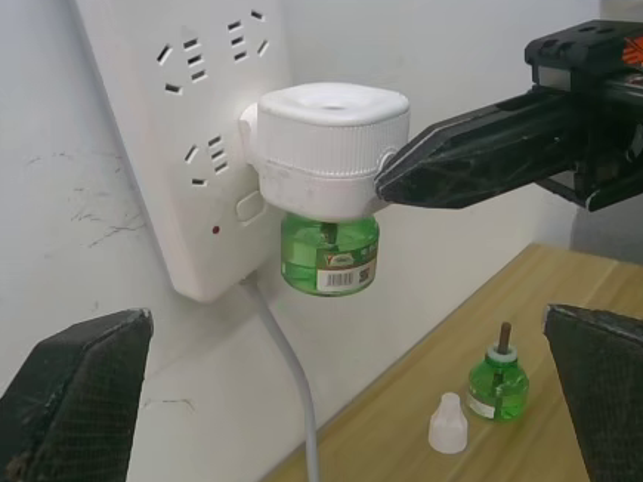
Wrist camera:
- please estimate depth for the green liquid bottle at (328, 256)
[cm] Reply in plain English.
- 24.2 cm, roughly.
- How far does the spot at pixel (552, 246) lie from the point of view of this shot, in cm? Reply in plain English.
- I'd say 70.5 cm.
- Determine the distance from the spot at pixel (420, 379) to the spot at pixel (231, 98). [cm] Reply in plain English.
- Estimated: 31.4 cm.
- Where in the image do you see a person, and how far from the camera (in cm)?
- I can't spot any person.
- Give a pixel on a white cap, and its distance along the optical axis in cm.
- (448, 425), 40.3 cm
